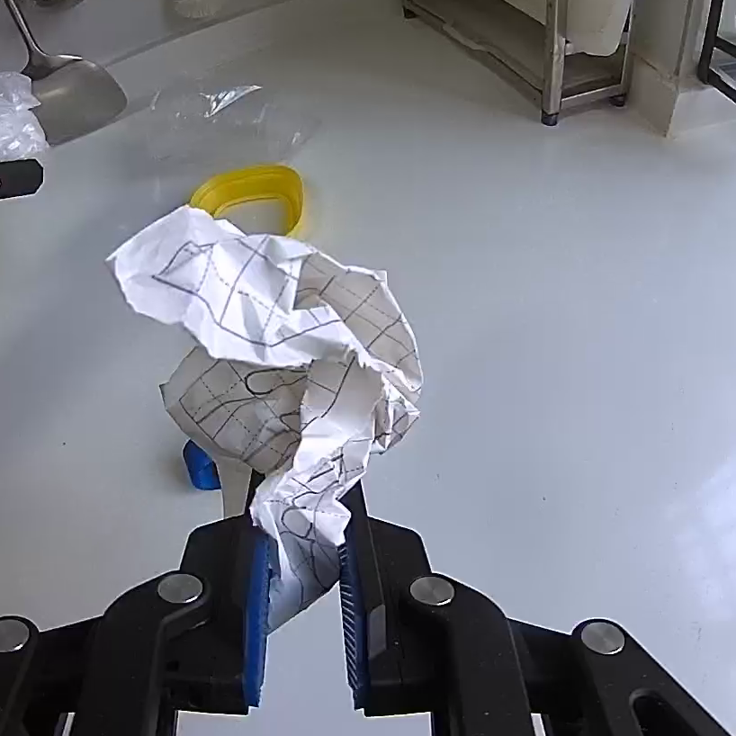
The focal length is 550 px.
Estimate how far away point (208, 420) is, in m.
0.11
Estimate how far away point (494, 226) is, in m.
0.30
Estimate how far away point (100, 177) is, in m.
0.40
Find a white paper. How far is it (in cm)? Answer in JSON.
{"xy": [300, 378], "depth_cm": 10.2}
